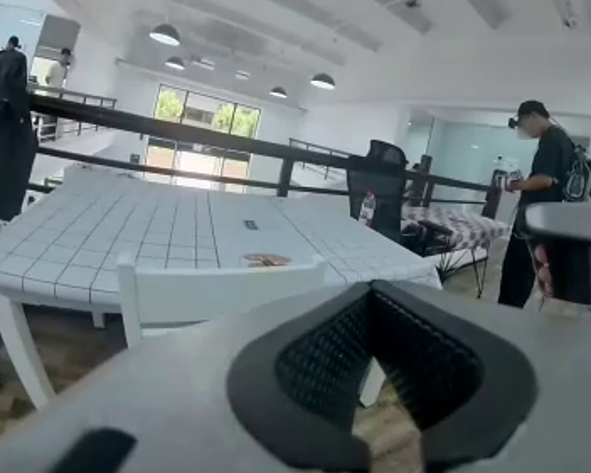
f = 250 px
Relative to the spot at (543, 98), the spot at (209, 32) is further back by 2.96 metres.
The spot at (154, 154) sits 6.55 metres from the camera.
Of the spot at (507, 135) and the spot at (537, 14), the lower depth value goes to the spot at (537, 14).
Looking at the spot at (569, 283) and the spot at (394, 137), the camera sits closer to the spot at (569, 283).
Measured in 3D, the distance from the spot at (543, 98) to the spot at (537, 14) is 1.28 metres.
